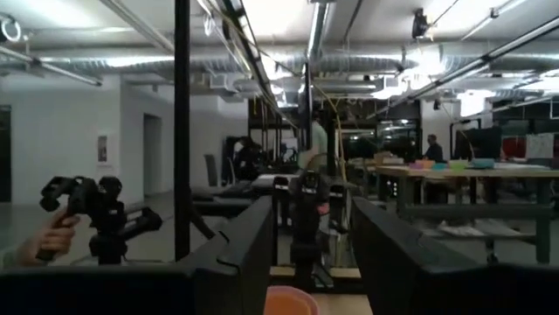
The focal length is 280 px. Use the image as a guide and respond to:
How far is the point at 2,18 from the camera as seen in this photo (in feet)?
11.633

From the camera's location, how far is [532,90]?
4.619m

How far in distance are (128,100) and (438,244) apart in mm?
5628

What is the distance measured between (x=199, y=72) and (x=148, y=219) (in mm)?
4000

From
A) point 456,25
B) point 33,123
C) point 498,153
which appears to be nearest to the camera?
point 498,153

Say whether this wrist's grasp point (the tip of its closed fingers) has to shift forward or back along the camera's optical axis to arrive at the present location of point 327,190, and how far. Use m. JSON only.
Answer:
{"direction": "forward", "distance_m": 0.599}

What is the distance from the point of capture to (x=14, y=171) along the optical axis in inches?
179.55

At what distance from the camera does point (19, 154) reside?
459.2 centimetres

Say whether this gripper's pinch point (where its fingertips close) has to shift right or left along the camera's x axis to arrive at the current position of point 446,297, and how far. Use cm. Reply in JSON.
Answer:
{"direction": "right", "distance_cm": 1.9}

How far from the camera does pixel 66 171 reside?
4.595 metres

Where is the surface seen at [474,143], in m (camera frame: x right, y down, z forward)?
(2.258, -0.170, 3.279)

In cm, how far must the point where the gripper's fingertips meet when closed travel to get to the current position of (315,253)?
75.9

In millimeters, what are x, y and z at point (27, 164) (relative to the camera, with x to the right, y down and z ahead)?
(-4163, 105, 4584)

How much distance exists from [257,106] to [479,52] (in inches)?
132.15

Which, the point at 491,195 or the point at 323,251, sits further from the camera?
the point at 491,195

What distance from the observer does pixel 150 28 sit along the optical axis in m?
3.485

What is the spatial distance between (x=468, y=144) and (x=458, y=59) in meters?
1.324

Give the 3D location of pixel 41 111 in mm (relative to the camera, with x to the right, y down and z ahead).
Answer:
(-3998, -780, 4657)

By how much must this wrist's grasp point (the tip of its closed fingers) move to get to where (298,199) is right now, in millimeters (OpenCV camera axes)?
(31, 85, 603)

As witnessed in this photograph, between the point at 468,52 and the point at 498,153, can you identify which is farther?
the point at 468,52

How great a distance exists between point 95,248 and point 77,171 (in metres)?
4.727

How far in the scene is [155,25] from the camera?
12.208ft

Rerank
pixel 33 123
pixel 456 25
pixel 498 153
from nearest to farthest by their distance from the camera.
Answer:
pixel 498 153 < pixel 456 25 < pixel 33 123

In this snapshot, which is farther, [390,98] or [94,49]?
[390,98]

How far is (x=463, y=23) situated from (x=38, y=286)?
4483 mm

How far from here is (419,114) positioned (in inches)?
195.62

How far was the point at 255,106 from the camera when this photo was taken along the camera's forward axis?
16.310ft
